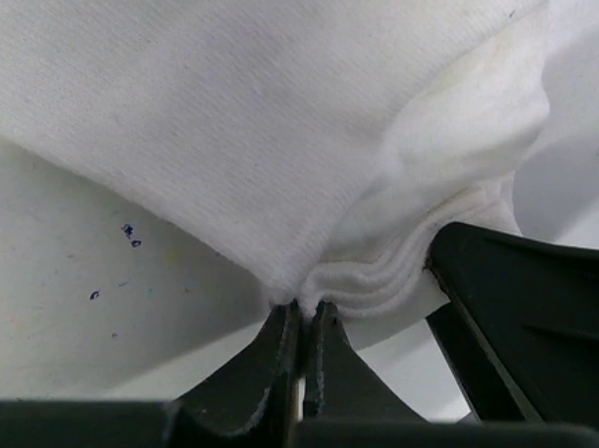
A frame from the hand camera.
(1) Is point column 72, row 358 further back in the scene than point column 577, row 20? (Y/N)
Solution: N
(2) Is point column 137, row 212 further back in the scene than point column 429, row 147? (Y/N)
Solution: N
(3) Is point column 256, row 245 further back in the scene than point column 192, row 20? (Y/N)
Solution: Y
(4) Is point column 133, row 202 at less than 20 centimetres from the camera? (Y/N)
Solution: Y
